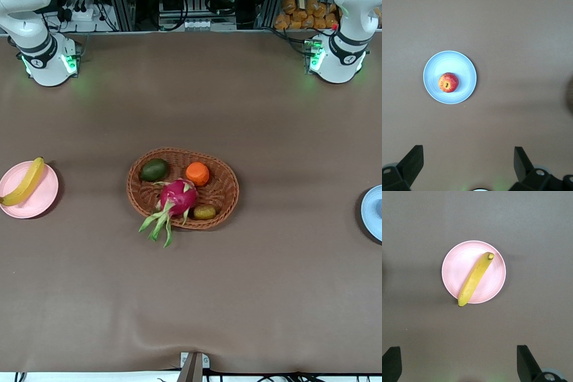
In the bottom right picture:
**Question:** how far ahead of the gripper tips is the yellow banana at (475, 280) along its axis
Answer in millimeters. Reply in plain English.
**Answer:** To be level with the yellow banana at (475, 280), the gripper must still advance 420 mm.

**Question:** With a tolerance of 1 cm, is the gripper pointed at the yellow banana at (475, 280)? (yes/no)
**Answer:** No.

